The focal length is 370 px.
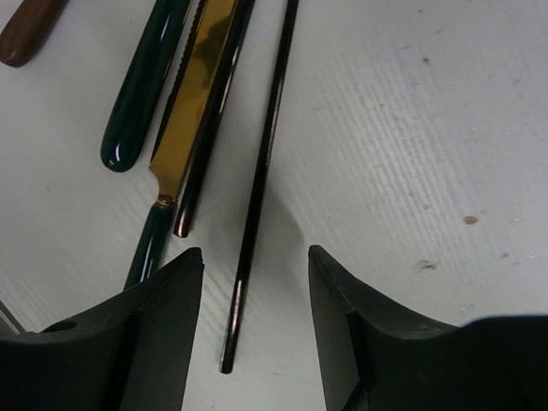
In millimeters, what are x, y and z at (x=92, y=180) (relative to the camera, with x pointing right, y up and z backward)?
(-77, 11, -157)

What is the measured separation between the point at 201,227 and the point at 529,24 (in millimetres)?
152

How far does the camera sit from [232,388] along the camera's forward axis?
0.604ft

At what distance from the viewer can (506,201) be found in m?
0.160

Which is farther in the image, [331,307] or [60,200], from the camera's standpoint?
[60,200]

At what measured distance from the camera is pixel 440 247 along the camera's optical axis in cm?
16.5

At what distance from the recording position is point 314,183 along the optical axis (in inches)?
6.21

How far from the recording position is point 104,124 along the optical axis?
5.93 inches

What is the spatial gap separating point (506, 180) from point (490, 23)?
63mm

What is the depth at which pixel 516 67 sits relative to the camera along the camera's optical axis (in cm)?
14.6

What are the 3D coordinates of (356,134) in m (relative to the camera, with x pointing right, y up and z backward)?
(0.034, 0.029, -0.152)

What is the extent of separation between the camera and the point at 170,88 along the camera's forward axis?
148 millimetres

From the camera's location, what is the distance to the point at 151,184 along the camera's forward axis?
0.157 metres

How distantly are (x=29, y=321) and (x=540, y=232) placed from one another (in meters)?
0.239

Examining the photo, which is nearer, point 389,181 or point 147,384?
point 147,384

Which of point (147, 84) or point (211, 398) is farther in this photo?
point (211, 398)

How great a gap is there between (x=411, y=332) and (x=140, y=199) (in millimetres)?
127
